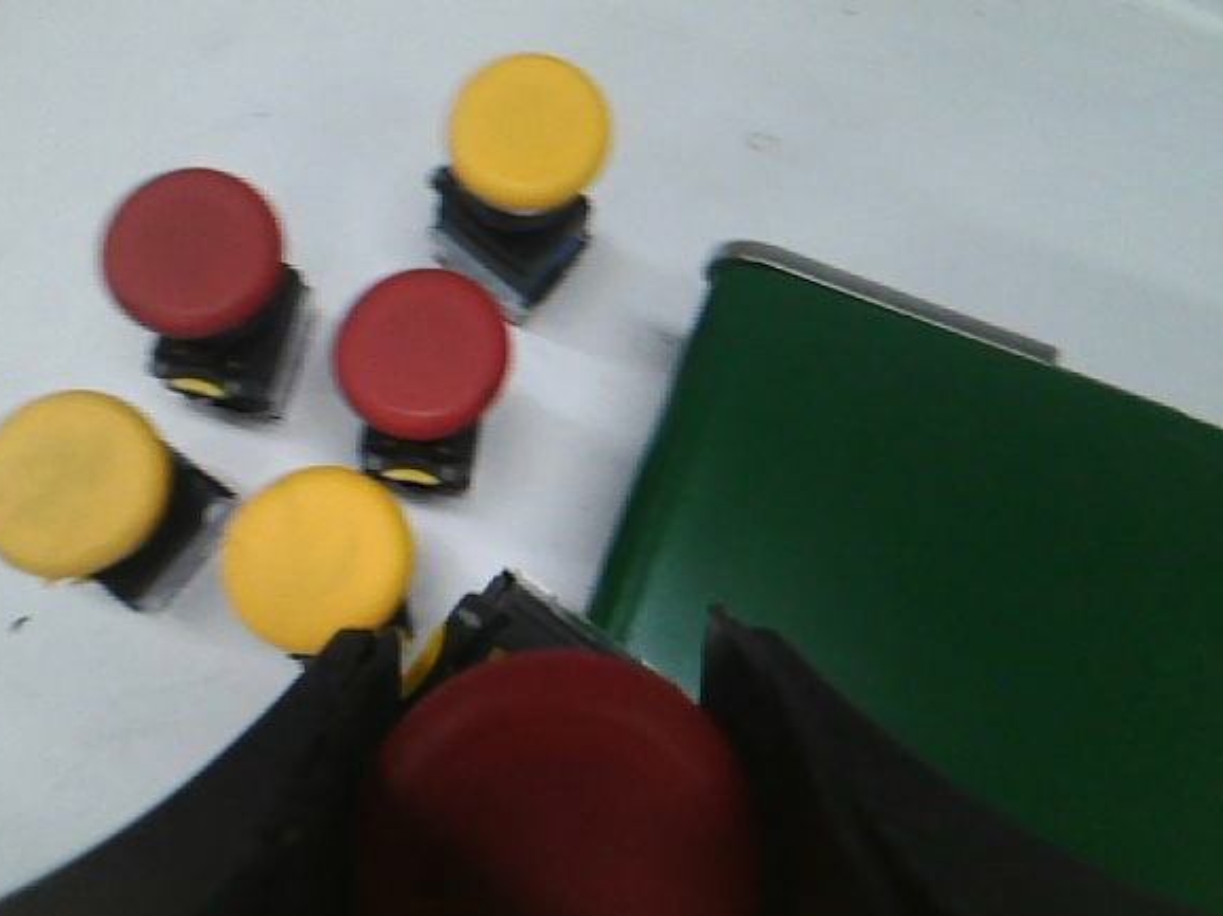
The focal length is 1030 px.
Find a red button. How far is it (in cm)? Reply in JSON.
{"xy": [559, 826], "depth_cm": 9.6}
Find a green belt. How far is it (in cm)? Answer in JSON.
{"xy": [883, 551], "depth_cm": 22.5}
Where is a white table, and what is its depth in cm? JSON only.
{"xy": [972, 125], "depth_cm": 33.2}
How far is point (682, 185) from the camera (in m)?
0.32
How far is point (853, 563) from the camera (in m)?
0.22
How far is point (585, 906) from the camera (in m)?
0.09
